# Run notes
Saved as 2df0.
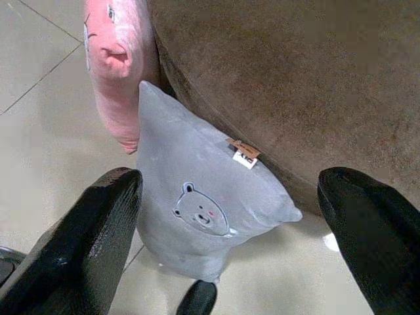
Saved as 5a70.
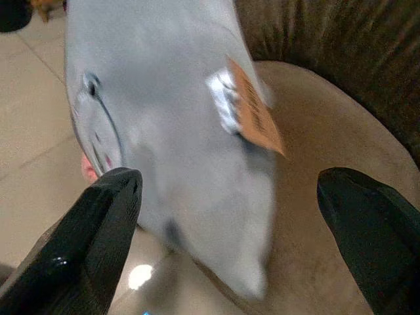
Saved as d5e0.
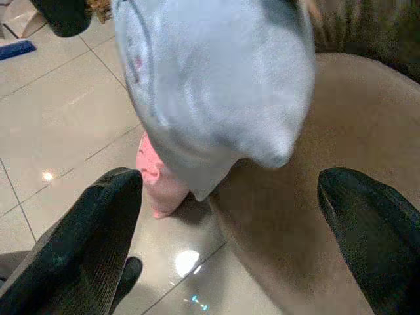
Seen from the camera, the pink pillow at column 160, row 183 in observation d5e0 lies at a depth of 63.4 cm.
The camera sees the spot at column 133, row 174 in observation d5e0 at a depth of 8.9 cm.
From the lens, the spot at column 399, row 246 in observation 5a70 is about 6.4 cm away.
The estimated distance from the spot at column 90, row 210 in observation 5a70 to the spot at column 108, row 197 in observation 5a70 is 0.6 cm.
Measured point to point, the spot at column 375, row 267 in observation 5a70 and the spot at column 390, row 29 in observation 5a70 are 61.0 cm apart.
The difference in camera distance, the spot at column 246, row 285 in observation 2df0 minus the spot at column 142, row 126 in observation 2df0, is 23.1 cm.
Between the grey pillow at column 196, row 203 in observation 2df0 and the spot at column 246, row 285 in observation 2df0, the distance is 38.9 cm.
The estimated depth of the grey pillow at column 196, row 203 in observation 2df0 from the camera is 34.4 cm.
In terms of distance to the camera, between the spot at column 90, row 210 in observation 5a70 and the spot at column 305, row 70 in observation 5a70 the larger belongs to the spot at column 305, row 70 in observation 5a70.
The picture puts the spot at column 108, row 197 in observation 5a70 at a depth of 7.4 cm.
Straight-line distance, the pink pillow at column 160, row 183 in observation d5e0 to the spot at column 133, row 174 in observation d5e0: 55.6 cm.
